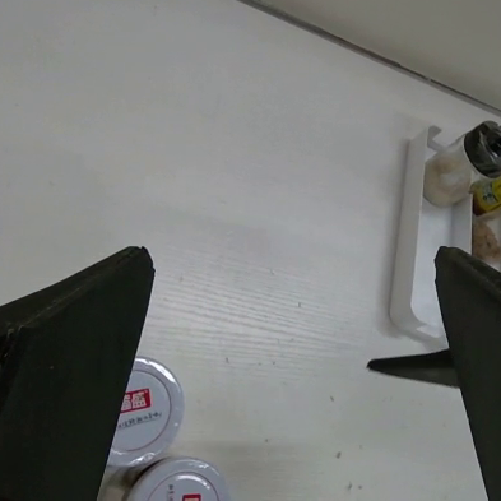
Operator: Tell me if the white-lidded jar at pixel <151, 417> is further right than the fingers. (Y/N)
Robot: N
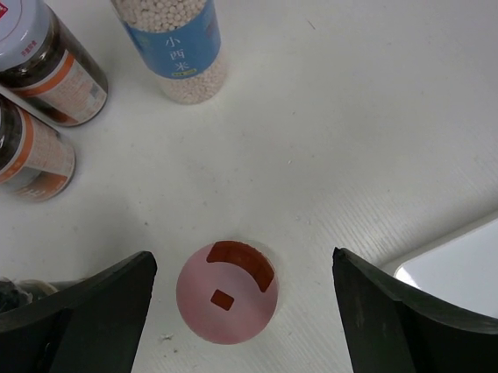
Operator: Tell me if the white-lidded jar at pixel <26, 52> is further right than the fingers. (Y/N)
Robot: N
